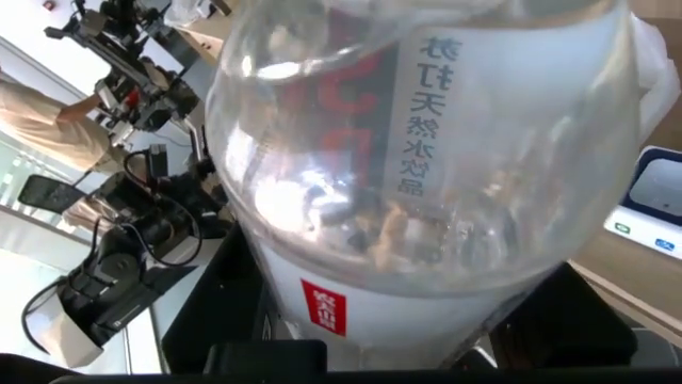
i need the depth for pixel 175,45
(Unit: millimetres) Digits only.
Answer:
3882
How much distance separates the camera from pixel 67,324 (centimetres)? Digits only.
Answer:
51.7
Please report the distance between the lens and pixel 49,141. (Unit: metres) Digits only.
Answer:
2.030
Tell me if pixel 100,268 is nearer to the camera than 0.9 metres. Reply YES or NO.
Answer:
YES
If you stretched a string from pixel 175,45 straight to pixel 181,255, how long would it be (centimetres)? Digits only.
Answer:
409.4
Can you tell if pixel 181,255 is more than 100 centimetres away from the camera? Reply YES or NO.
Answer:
NO
